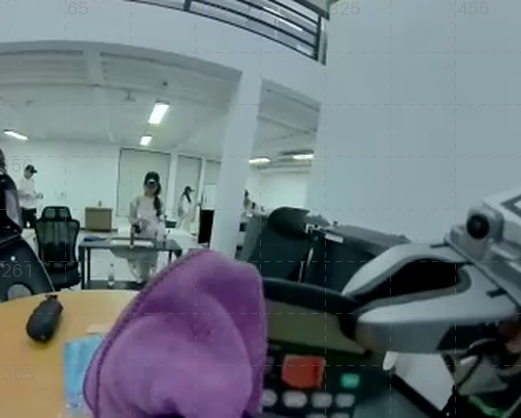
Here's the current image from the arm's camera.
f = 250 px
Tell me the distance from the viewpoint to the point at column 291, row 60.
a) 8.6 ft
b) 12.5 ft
a)
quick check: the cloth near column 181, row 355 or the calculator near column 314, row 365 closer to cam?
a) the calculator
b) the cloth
b)
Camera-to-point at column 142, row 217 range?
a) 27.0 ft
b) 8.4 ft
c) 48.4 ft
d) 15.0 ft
b)
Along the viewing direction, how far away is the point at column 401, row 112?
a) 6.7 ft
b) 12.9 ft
a)
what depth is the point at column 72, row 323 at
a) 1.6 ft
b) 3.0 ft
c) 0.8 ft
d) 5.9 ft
a)
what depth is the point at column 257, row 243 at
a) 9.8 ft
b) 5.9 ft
b)
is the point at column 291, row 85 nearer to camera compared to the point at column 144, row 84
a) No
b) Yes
b)
